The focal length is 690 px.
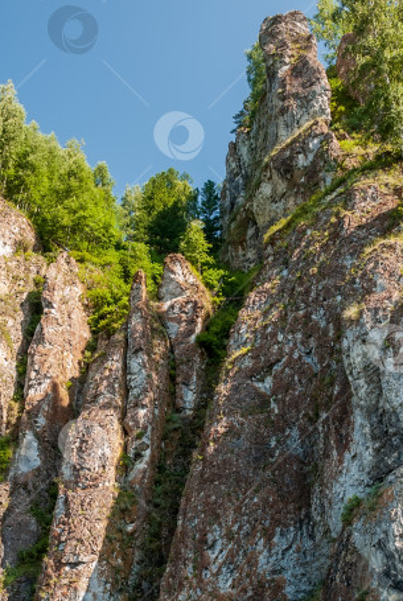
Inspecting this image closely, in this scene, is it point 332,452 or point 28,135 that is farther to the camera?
point 28,135

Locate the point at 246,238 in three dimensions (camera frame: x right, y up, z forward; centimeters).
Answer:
(216, 297, 3388)

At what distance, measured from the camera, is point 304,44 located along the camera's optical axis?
38309 mm

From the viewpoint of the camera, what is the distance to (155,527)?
20.3 m

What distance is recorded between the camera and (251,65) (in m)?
47.9

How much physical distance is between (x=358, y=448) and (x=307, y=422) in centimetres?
306

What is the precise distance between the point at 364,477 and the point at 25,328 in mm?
17328

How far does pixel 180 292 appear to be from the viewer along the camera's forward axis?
27.5 m

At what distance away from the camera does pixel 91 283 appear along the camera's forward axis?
30354 millimetres

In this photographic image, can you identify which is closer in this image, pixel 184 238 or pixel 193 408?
pixel 193 408

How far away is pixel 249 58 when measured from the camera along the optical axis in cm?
4883

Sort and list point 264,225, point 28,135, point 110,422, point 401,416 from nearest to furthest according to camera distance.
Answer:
point 401,416, point 110,422, point 264,225, point 28,135

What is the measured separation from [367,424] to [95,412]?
31.9ft

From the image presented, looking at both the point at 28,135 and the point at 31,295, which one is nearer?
the point at 31,295

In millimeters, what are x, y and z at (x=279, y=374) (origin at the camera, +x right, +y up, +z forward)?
(2275, -2174, 20127)

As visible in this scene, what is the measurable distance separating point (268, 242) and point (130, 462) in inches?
415

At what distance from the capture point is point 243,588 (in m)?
16.1

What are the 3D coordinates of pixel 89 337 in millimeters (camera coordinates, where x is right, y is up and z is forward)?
(-4658, -1534, 28212)

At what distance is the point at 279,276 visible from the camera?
76.3 ft

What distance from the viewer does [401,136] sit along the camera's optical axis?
24.9 meters

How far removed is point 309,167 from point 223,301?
6.66 metres

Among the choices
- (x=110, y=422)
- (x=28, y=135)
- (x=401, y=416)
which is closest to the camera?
(x=401, y=416)

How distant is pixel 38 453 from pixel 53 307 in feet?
21.6
